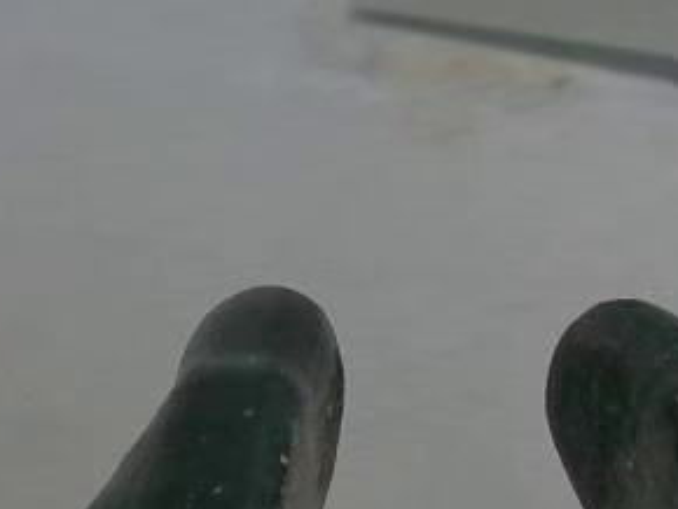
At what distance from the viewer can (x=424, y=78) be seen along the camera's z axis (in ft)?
1.260

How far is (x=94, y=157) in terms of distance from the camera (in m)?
0.392

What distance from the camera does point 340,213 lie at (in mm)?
413

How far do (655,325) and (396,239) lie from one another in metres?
0.329

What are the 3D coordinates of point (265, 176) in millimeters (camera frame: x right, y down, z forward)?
(-30, -33, 402)

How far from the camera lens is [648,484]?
78 millimetres

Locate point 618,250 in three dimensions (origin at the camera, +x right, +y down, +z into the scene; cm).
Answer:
(12.9, -0.2, 43.4)

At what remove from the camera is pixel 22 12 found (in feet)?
1.184

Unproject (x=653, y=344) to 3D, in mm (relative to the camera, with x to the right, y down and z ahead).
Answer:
(29, 8, 88)

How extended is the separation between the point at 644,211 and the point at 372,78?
0.460ft

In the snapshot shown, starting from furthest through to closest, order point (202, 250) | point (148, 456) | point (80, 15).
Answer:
1. point (202, 250)
2. point (80, 15)
3. point (148, 456)

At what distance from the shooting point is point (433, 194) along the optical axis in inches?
16.20

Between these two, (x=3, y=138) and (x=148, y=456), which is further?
(x=3, y=138)

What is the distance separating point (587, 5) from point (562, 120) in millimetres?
49

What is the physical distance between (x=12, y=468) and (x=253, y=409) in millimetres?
435

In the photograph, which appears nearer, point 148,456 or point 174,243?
point 148,456

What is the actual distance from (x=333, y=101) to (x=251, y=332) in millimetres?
308

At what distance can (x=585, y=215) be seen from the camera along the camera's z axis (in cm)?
42.3

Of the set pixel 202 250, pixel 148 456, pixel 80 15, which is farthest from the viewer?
pixel 202 250

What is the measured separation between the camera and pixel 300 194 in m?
0.407

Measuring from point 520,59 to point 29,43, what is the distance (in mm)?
191

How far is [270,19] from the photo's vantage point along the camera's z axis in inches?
14.52
